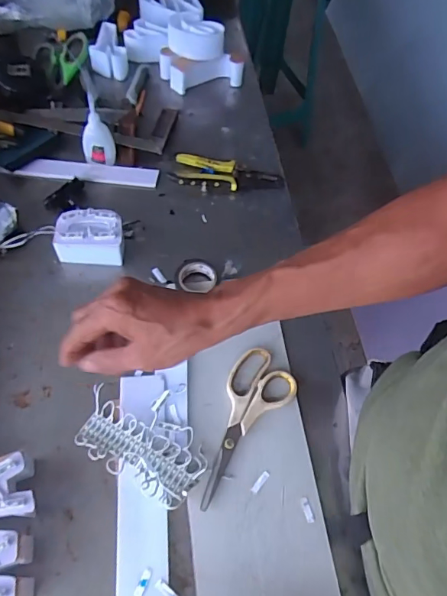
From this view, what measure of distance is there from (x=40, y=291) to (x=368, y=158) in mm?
1651

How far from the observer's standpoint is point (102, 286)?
592 millimetres

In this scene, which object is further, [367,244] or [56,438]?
[56,438]

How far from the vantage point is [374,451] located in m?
0.349

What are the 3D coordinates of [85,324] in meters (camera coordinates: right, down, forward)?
(-0.113, 0.022, 0.370)

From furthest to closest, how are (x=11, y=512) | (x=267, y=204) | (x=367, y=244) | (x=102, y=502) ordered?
(x=267, y=204) > (x=102, y=502) > (x=11, y=512) > (x=367, y=244)

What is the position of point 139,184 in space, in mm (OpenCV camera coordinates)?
(-125, -168, 681)

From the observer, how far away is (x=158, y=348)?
0.362 meters

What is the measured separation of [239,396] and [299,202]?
4.376ft

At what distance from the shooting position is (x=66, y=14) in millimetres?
779

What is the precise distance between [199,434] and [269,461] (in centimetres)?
8.1

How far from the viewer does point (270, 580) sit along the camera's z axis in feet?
1.395

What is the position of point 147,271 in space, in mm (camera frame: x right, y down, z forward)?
(-102, -35, 607)

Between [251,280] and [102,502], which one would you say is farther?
[102,502]

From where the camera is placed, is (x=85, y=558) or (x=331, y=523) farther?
(x=331, y=523)

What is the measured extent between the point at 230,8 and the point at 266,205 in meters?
0.547

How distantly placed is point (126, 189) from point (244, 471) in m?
0.432

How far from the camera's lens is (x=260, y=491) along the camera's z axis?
1.545 feet

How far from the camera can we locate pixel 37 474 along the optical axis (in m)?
0.469

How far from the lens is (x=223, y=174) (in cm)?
69.6

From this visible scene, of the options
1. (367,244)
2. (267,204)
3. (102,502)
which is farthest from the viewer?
(267,204)

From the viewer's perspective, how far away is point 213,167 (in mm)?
698

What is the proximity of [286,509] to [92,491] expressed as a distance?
0.204 meters
